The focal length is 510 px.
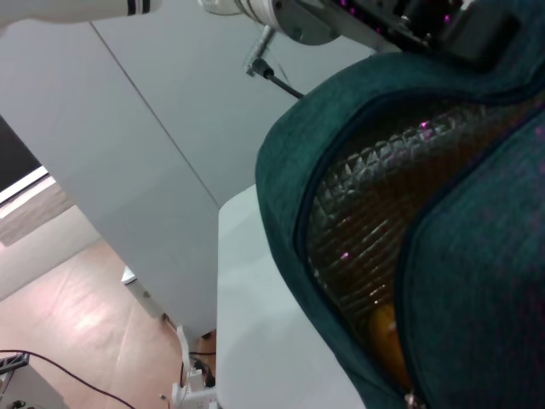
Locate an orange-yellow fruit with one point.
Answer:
[385,336]

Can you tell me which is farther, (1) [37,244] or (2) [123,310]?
(1) [37,244]

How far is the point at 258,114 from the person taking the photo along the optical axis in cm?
153.1

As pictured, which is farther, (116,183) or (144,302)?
(144,302)

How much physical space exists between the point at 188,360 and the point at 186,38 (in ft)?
3.214

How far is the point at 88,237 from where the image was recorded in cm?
368.2

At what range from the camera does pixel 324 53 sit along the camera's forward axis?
1457mm

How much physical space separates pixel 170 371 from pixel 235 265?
1.402 m

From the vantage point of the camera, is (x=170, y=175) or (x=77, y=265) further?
(x=77, y=265)

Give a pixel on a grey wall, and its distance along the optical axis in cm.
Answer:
(154, 145), 155.9 cm

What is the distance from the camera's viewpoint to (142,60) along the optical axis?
4.821 feet

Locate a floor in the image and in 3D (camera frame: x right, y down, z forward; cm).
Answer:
(77, 316), at (-100.5, 55.3, 260.7)

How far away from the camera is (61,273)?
332.1 cm

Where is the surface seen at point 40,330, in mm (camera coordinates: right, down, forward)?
(-1234, 643, 2701)

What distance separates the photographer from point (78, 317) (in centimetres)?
259.0

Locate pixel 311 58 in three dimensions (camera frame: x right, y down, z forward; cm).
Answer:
(9.3, -41.9, 146.5)

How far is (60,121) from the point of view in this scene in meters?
1.523

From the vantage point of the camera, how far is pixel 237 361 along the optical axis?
394mm

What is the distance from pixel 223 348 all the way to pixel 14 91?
4.448ft

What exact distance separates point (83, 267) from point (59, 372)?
3.532ft
